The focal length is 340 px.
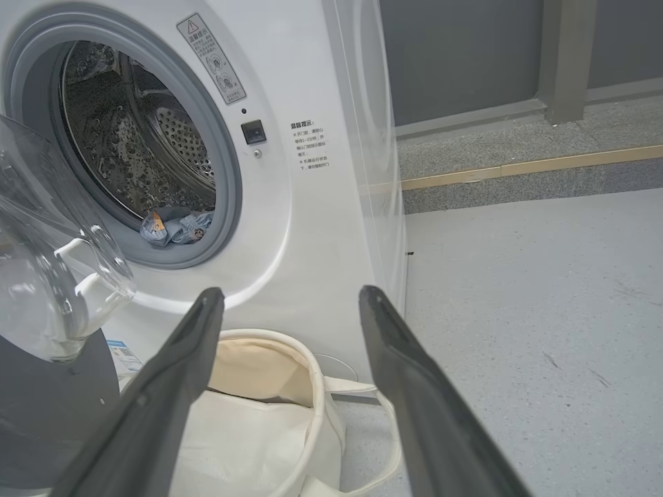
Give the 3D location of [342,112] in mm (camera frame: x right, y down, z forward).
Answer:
(9, -131, 342)

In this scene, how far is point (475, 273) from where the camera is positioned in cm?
88.5

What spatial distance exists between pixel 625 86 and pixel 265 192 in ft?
4.621

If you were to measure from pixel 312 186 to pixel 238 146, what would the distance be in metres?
0.101

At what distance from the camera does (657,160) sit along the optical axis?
0.964m

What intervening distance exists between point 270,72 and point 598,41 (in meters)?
1.336

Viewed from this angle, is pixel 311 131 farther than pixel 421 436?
Yes

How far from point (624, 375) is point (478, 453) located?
737 millimetres

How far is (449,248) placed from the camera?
0.993 metres

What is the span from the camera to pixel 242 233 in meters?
0.473

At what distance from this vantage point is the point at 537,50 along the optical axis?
4.105 ft

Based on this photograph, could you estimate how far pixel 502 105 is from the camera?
4.480 feet

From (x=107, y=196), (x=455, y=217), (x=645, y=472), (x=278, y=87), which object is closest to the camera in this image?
(x=278, y=87)

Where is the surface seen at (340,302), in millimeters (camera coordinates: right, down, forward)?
(11, 76, 481)

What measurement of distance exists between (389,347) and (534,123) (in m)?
1.428

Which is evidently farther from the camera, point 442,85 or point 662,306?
point 442,85

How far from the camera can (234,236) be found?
480 mm

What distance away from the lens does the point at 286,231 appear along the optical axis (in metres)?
0.430

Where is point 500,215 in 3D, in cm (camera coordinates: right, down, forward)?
(49.1, -9.4, 106.8)

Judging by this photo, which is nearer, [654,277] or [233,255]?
[233,255]

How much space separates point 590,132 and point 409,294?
0.770 meters

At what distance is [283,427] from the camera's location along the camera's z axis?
53.4cm

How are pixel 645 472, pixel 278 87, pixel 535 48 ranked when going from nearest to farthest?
pixel 278 87 → pixel 645 472 → pixel 535 48
